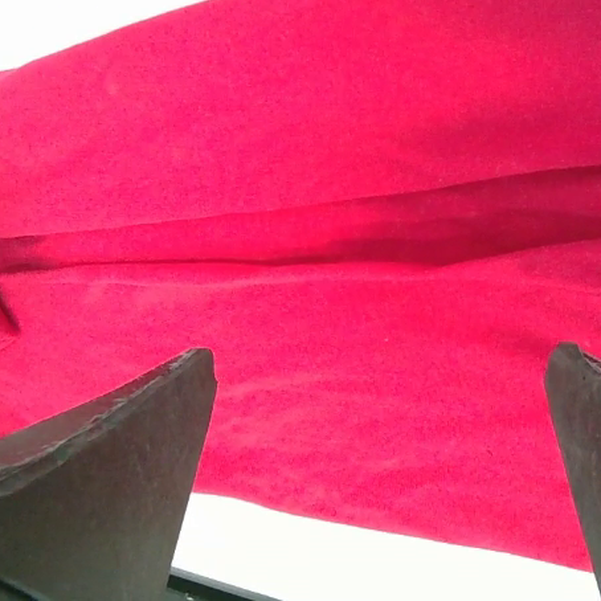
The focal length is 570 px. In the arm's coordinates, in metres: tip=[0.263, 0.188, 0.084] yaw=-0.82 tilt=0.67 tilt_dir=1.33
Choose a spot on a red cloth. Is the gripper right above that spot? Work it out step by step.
Red cloth: pixel (377, 176)
Going straight down, the gripper lands at: (444, 279)
Gap right in the image ≈ -0.027 m
Gap up in the image ≈ 0.034 m
Image right, in the arm's axes = (cos(yaw), sin(yaw)) = (cos(-0.82), sin(-0.82)) = (0.682, -0.731)
Image up, in the arm's axes = (-sin(yaw), cos(yaw)) = (0.731, 0.682)
Move = gap right · image right + gap up · image up = -0.027 · (0.682, -0.731) + 0.034 · (0.731, 0.682) = (0.006, 0.043) m
Goal = tip + move = (0.263, 0.188) + (0.006, 0.043) = (0.269, 0.231) m
Distance to move = √(0.006² + 0.043²) = 0.043 m
Lined up (within 0.02 m)? 0.043 ≥ 0.02, so no
